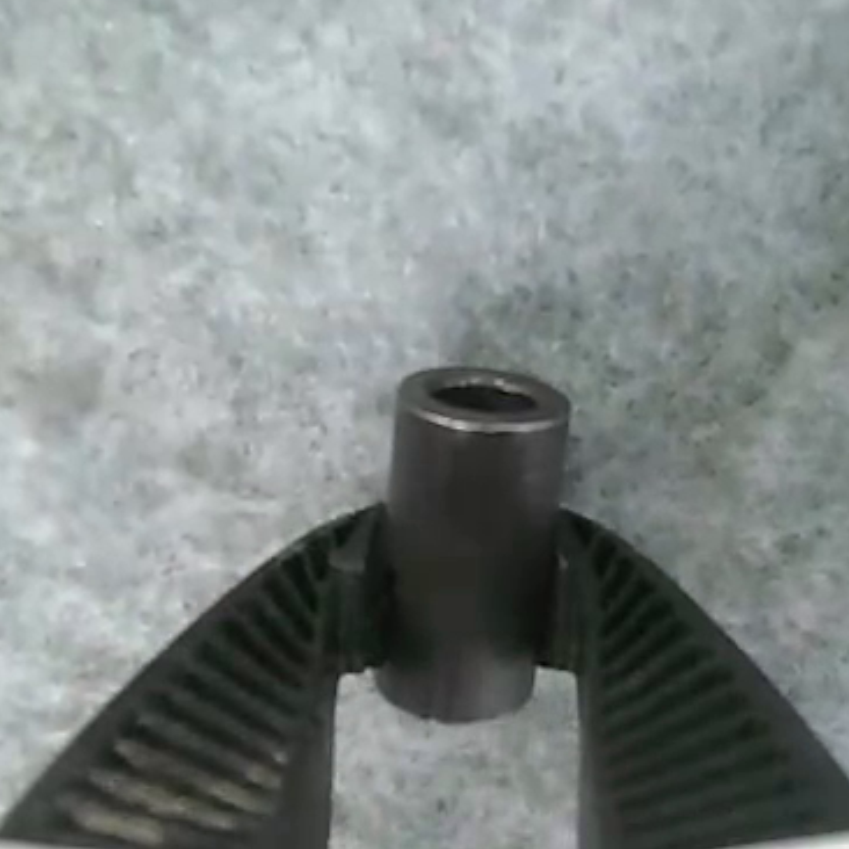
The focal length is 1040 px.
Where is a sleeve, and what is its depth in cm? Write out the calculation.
Position in the image: (479, 476)
Edge pixels: (453, 723), (485, 369)
Span in the image = sqrt((485 - 453)^2 + (723 - 369)^2) = 355 px
True span: about 3.9 cm
Distance = focal length * true span / span in the image = 1040 * 3.9 / 355 = 11.4 cm
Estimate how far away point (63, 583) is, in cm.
13.0
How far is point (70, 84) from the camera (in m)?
0.118
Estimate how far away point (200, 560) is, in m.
0.130
